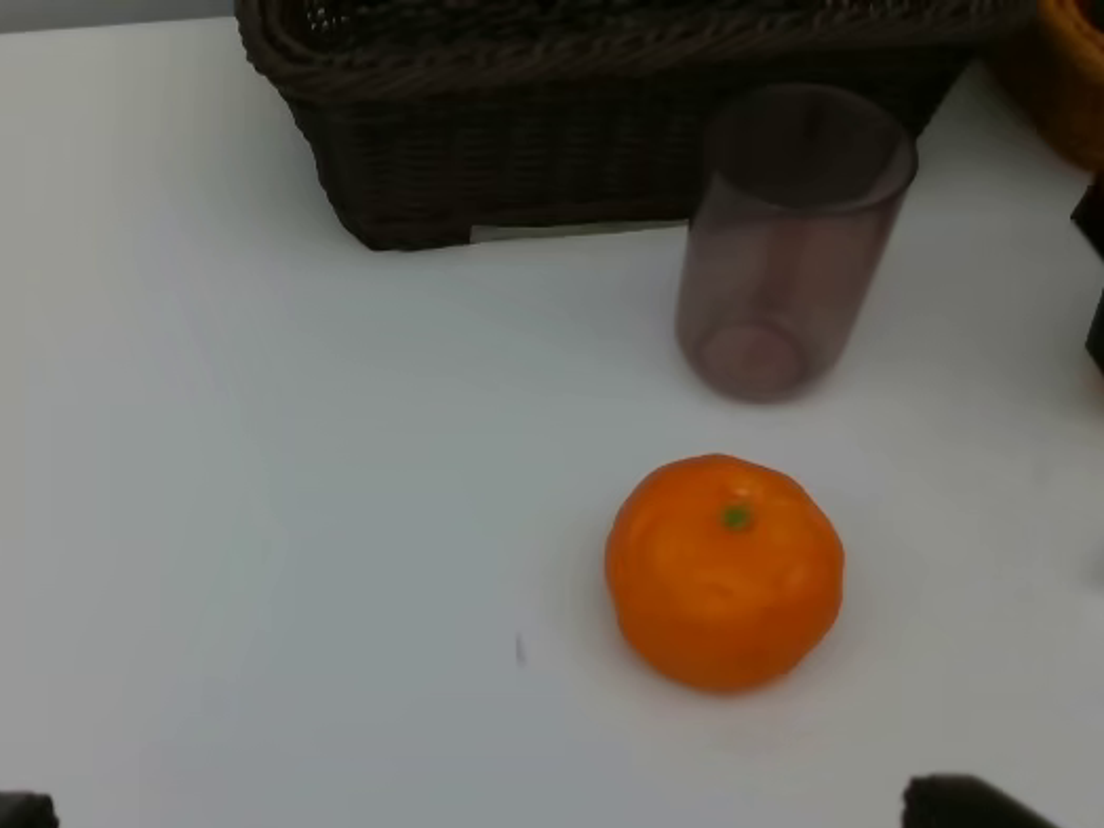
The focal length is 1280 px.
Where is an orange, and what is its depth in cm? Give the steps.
Pixel: (725, 572)
Endpoints: (637, 488), (804, 655)
Size in pixels = √((804 − 637)² + (655 − 488)²) = 236 px
True size ≈ 7.4 cm
Distance = focal length × true size ÷ size in pixels = 1280 × 7.4 ÷ 236 = 40.1 cm
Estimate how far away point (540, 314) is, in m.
0.53
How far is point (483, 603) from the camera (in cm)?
44.7
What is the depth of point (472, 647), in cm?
43.6
